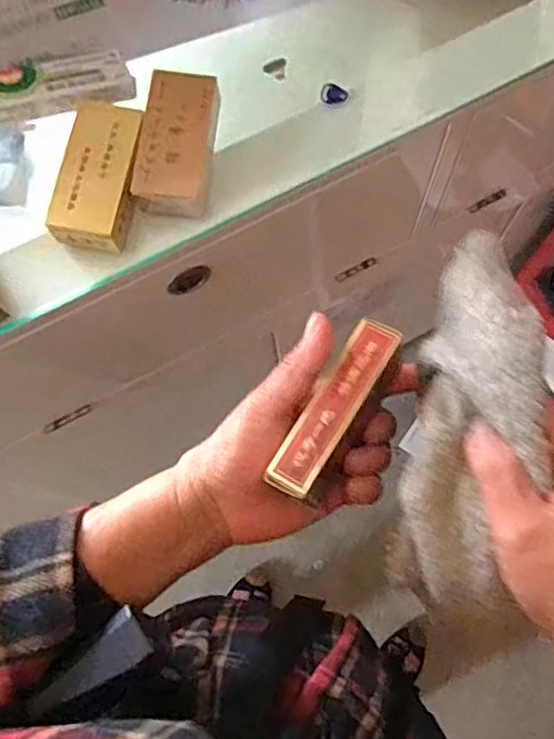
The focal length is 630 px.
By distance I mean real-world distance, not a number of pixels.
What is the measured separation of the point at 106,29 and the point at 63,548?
38.6 cm

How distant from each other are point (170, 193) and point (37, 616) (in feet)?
1.00

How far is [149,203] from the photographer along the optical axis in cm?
48.7

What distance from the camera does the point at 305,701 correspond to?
378 mm

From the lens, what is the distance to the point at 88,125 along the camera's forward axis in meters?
0.49

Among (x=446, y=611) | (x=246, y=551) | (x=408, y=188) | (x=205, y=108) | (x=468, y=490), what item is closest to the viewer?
(x=468, y=490)

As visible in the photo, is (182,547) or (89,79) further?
(89,79)

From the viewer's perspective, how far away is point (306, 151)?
69.1 cm

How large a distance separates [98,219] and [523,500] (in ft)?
1.15

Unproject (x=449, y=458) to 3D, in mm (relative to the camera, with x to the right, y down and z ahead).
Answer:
(86, 45, 304)

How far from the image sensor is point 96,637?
0.32 meters

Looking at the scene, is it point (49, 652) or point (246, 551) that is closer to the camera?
point (49, 652)

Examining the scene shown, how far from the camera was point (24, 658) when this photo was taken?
0.31m

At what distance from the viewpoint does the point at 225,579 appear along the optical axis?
1.33 metres

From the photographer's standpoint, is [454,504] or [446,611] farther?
[446,611]

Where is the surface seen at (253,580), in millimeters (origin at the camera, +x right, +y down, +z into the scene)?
(-43, 418, 1224)

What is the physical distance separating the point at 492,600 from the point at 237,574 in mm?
1100

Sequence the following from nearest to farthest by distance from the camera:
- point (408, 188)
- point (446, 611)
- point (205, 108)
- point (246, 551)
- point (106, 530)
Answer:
1. point (106, 530)
2. point (205, 108)
3. point (408, 188)
4. point (446, 611)
5. point (246, 551)

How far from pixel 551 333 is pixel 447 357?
82.0cm

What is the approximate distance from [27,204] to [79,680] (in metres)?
0.35

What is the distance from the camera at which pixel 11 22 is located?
474mm

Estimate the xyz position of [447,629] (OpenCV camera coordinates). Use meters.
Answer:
(0.344, 0.525, 1.208)

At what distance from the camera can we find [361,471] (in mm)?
352
